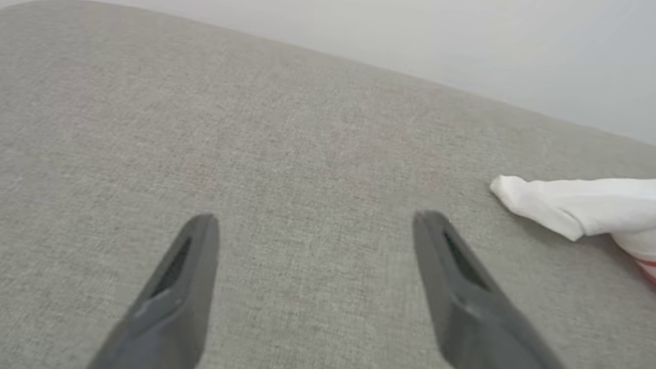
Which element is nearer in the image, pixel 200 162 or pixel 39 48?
pixel 200 162

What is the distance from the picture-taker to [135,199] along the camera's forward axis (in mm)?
232

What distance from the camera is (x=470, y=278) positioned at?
84 millimetres

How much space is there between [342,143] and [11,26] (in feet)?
0.911

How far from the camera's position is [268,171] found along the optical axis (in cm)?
26.5

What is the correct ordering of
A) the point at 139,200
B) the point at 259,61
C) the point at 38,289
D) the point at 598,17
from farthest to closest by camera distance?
1. the point at 598,17
2. the point at 259,61
3. the point at 139,200
4. the point at 38,289

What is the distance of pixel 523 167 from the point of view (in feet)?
1.035

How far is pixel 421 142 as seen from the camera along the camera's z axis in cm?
31.7

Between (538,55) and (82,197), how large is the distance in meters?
0.513

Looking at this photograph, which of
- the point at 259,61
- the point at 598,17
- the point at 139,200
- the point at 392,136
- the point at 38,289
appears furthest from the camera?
the point at 598,17

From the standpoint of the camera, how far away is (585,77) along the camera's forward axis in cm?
57.0

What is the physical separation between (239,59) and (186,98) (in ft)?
0.269

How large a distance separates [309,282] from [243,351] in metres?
0.042

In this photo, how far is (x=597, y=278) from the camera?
0.249 metres

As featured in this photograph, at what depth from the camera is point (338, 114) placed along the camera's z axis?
32.8cm

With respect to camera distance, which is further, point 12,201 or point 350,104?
point 350,104

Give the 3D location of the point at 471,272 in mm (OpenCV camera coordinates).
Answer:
(24, 15, 85)

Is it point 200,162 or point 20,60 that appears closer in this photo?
point 200,162

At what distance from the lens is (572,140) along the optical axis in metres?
0.363

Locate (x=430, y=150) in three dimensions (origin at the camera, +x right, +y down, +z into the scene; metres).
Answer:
(0.065, -0.021, 0.311)

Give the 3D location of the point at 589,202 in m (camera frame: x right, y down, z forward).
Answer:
(0.135, 0.009, 0.254)

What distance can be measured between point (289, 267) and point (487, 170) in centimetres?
15.1
